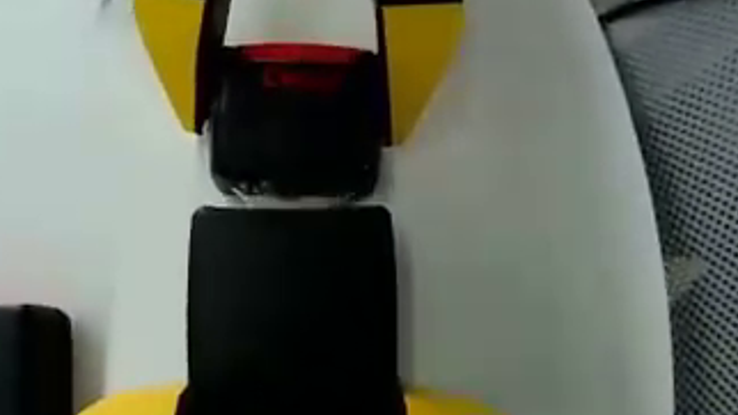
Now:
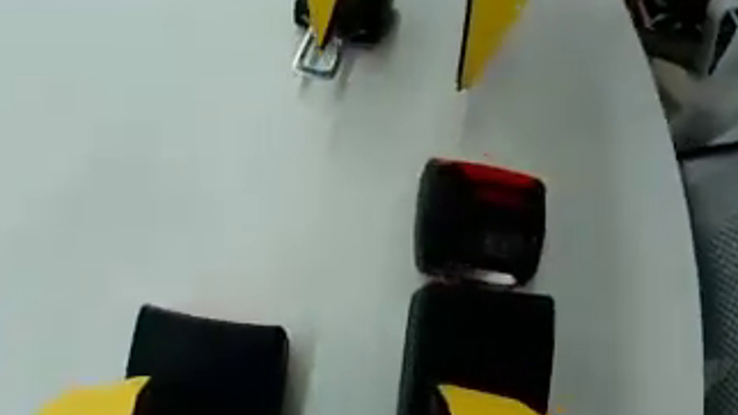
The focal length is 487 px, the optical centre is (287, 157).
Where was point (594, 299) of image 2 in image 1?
[504, 210]
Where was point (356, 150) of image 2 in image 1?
hidden
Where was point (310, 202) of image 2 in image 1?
[111, 138]
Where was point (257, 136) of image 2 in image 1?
[57, 73]
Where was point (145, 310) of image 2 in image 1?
out of view
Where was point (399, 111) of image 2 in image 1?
hidden
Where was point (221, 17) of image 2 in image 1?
out of view
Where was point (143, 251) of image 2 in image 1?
out of view
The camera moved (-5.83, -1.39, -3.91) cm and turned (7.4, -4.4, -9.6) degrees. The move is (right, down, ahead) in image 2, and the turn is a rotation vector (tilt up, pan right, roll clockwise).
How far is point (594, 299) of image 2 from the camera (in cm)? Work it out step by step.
Match in image 1: (504, 210)
Lens distortion: too large to triangulate
Depth by eye ≈ 17.8 cm
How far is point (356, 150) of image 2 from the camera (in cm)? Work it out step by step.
Match in image 1: hidden, so can't triangulate
Depth by eye ≈ 22.0 cm
